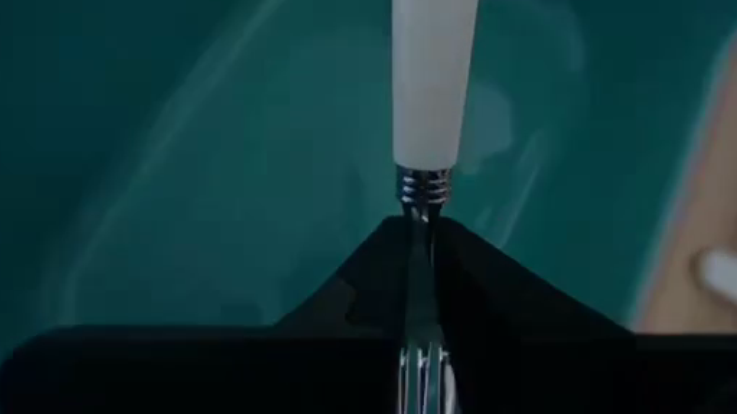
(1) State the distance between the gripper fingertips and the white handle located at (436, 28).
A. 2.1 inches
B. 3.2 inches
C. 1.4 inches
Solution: A
